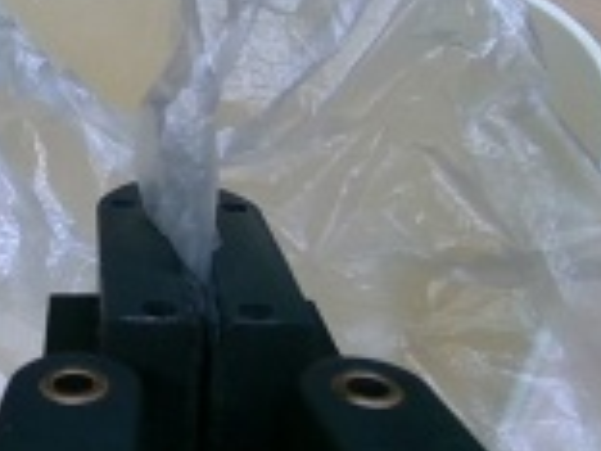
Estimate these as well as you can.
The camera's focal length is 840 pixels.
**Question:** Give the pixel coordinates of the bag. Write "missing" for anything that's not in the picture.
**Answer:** x=325, y=55

